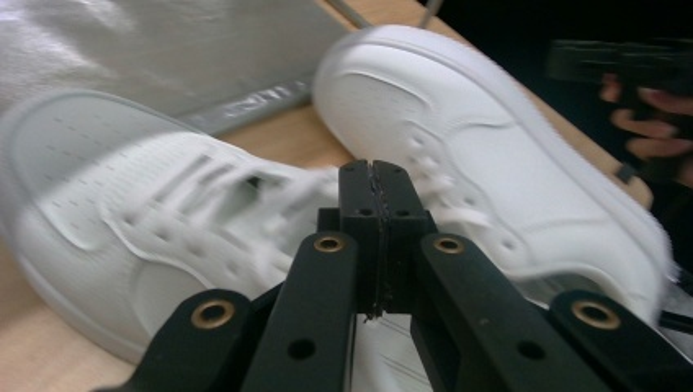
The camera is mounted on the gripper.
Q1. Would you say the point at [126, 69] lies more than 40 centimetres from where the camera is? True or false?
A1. false

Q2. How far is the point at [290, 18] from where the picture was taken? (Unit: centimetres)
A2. about 37.6 centimetres

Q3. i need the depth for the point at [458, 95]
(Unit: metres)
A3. about 0.217 metres

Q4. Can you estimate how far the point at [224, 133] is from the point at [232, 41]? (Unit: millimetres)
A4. about 115 millimetres

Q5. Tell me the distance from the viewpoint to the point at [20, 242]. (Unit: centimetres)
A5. about 14.8 centimetres

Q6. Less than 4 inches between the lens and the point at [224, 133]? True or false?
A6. false

